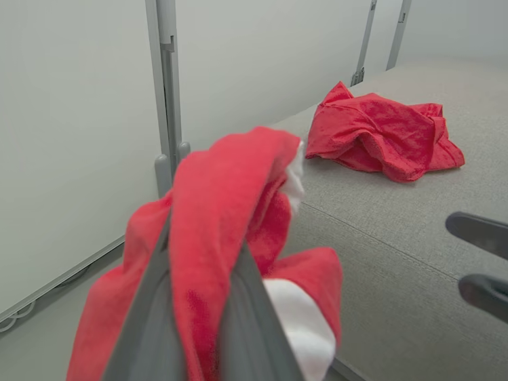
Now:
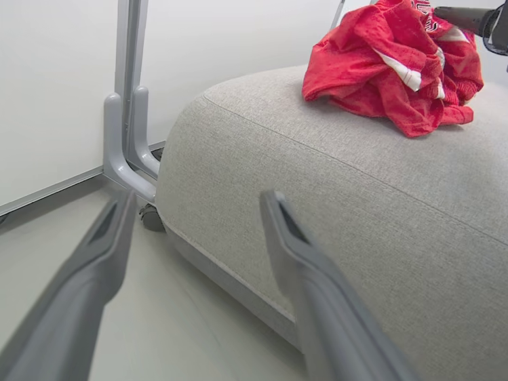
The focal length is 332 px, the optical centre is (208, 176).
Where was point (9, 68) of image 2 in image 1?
[81, 160]
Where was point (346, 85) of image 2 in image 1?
[332, 151]
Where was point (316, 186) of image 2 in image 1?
[318, 239]
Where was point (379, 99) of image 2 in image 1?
[369, 156]
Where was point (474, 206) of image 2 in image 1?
[447, 254]
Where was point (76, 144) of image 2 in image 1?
[137, 200]
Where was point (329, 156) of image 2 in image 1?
[326, 214]
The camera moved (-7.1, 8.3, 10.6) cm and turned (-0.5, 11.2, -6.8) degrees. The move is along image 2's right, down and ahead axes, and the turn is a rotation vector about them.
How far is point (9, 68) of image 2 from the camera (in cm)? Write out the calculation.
Match in image 1: (81, 160)
Lens distortion: small
Without the rotation = (81, 160) rotated by (0.5, -11.2, 6.8) degrees = (3, 135)
Shift in y = 135 - 68 = 67 px
Pixels from centre = 135 - 176 = -41 px
Depth = (focal length · move down - pixels from centre · move ahead) / shift = (332 · 8.3 - (-41) · 10.6) / 67 = (2755.6 - (-434.6)) / 67 = 3190.2 / 67 = 47.6 cm
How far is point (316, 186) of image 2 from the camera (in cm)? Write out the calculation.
Match in image 1: (318, 239)
Lens distortion: small
Without the rotation = (318, 239) rotated by (0.5, -11.2, 6.8) degrees = (242, 242)
Shift in x = 242 - 316 = -74 px
Pixels from centre = 242 - 208 = 34 px
Depth = (focal length · move right - pixels from centre · move ahead) / shift = (332 · (-7.1) - 34 · 10.6) / (-74) = (-2357.2 - 360.4) / (-74) = -2717.6 / (-74) = 36.7 cm
